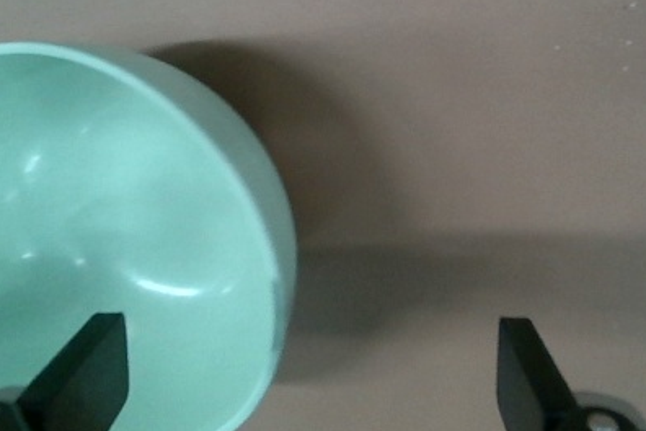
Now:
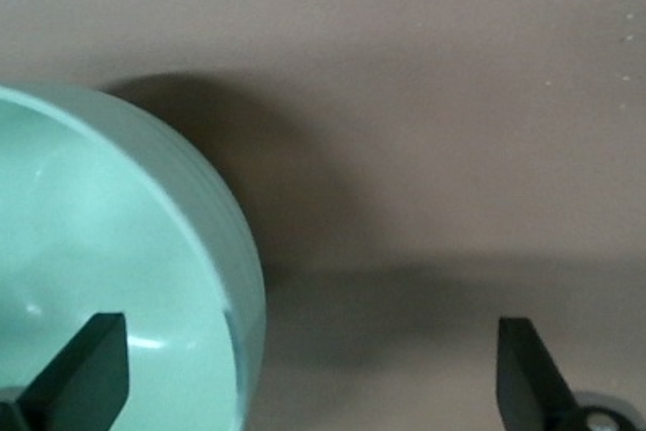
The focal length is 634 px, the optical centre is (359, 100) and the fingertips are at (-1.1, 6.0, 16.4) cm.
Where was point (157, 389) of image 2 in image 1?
[193, 332]
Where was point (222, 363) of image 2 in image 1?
[253, 310]
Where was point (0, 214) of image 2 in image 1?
[49, 170]
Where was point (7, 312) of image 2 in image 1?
[56, 265]
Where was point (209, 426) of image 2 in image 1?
[241, 366]
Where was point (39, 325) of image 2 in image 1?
[86, 276]
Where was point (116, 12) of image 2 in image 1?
out of view
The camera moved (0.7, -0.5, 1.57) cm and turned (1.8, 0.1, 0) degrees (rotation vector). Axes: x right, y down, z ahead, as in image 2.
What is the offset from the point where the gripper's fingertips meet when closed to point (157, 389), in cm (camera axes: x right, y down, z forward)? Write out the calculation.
In image 1: (193, 332)
Lens distortion: small
Without the rotation = (193, 332) rotated by (-1.8, -0.1, 0) degrees = (190, 355)
Shift in y = 355 − 389 = -34 px
Pixels from centre = 355 − 100 = 255 px
Depth = (focal length × move down − pixels from centre × move ahead) / shift = (634 × (-0.5) − 255 × 1.57) / (-34) = (-317 − 400.35) / (-34) = -717.35 / (-34) = 21.1 cm
Right of the camera = (x − centre x) × depth / focal length = (157 − 359) × 21.1 / 634 = -6.7 cm
Down from the camera = (y − centre y) × depth / focal length = (389 − 100) × 21.1 / 634 = 9.6 cm
From the fingertips = (right, down, depth) − fingertips = (-6.7, 9.6, 21.1) − (-1.1, 6.0, 16.4) = (-5.6, 3.6, 4.7) cm
Between the fingers? no
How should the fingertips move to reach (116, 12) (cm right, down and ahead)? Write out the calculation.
In image 1: out of view, so can't triangulate
Estimated depth ≈ 19.7 cm
Right of the camera = (x − centre x) × depth / focal length = (116 − 359) × 19.7 / 634 = -7.6 cm
Down from the camera = (y − centre y) × depth / focal length = (12 − 100) × 19.7 / 634 = -2.7 cm
From the fingertips = (right, down, depth) − fingertips = (-7.6, -2.7, 19.7) − (-1.1, 6.0, 16.4) = (-6.5, -8.7, 3.3) cm
Between the fingers? no
